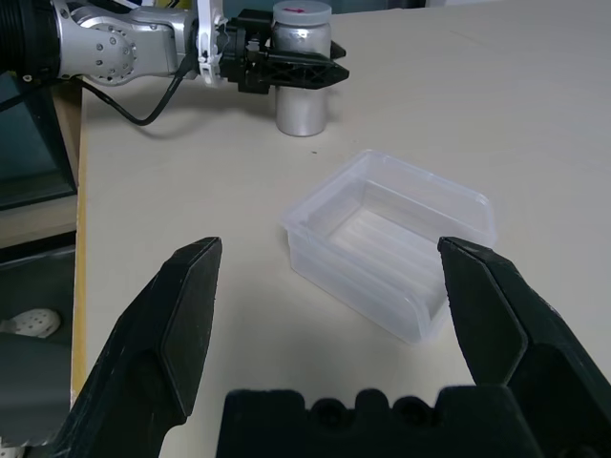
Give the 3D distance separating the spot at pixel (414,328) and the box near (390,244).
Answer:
7.1 cm.
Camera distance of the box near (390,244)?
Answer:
25.9 cm.
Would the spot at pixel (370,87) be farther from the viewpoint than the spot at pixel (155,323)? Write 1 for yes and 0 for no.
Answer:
1
